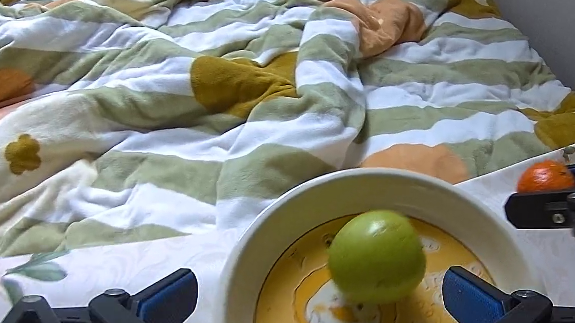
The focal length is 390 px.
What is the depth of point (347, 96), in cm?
54.9
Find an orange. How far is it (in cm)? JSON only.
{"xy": [544, 176], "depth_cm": 17.3}
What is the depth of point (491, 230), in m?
0.23
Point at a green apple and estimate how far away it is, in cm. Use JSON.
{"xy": [375, 255], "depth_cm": 19.6}
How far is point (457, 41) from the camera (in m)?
0.74
